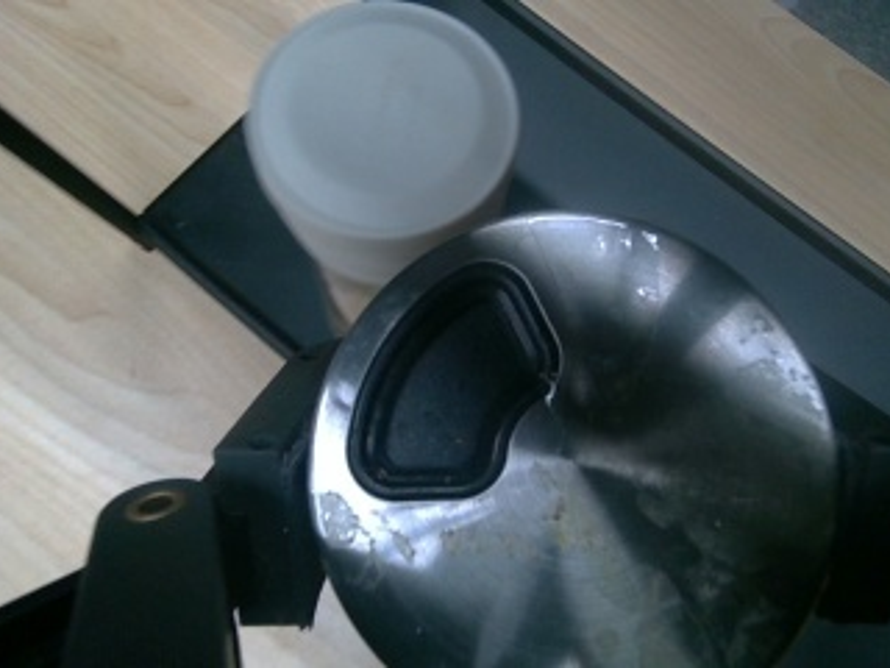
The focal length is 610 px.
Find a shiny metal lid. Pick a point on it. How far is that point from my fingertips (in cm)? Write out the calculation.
Where the fingertips would meet: at (527, 380), depth ≈ 11.2 cm
Shiny metal lid: at (574, 474), depth ≈ 6.9 cm
Ahead = object depth - fingertip depth = 6.9 - 11.2 = -4.3 cm
Right of the fingertips ≈ 0.2 cm
Down from the fingertips ≈ 0.8 cm
Distance = √(ahead² + right² + down²) = √((-4.3)² + 0.2² + 0.8²) = 4.4 cm
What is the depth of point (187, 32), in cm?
31.1
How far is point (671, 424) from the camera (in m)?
0.069
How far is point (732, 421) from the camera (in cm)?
6.9
